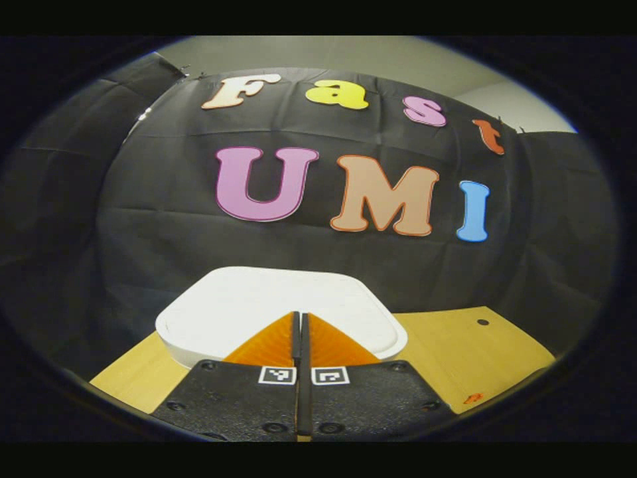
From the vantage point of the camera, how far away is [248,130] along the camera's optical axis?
1.903ft

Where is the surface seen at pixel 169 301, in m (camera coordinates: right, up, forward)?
(-0.568, -0.273, 0.623)

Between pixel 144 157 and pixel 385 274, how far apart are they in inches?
41.04

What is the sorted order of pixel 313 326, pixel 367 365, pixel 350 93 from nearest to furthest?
pixel 367 365
pixel 313 326
pixel 350 93

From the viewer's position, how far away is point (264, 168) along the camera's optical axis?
599mm

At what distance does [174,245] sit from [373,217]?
682mm

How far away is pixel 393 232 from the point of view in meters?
0.652

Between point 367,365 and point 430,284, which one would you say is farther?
point 430,284

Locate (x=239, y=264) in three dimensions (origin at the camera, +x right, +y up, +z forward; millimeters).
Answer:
(-257, -95, 641)

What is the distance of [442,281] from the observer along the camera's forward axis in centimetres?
68.5

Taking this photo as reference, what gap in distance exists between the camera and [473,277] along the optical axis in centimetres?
66.3

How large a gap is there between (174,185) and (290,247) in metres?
0.481

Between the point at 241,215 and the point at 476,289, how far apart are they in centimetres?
96.5

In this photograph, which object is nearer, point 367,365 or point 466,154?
point 367,365

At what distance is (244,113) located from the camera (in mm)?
572

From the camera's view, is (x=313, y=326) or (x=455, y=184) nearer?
(x=313, y=326)

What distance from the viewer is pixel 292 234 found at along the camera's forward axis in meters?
0.640

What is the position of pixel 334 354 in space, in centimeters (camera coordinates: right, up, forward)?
(0.9, -6.6, 9.1)

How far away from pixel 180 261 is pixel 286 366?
28.07 inches

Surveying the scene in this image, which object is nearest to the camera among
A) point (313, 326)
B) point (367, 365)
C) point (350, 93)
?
point (367, 365)

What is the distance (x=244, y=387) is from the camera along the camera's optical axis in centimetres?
5.4

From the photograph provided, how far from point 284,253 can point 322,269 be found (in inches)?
5.31

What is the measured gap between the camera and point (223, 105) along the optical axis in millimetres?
562
